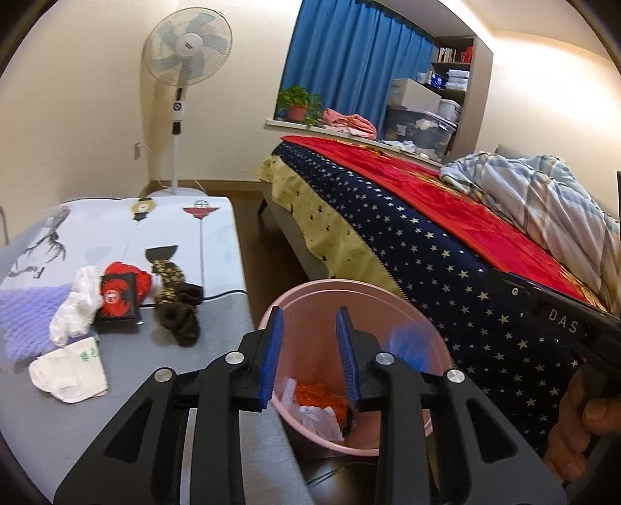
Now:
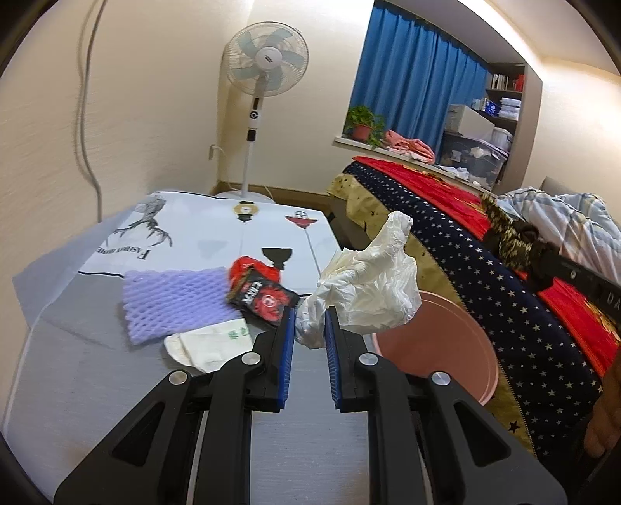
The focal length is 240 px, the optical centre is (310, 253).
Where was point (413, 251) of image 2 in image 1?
[338, 231]
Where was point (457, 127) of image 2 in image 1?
[400, 101]
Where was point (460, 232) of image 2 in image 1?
[390, 201]
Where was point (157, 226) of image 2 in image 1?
[57, 240]
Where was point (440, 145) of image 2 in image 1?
[383, 121]
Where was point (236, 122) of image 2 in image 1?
[163, 117]
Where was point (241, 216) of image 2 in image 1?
[137, 215]
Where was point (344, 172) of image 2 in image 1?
[273, 154]
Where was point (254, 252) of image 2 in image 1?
[136, 255]
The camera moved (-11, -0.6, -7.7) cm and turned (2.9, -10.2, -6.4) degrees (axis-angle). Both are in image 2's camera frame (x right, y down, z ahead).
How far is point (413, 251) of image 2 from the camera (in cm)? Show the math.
In image 1: (338, 231)
Lens distortion: too large to triangulate
Depth by eye ≈ 56.5 cm
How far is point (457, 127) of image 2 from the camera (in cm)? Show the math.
In image 1: (400, 101)
Lens distortion: too large to triangulate
Depth by eye ≈ 183.0 cm
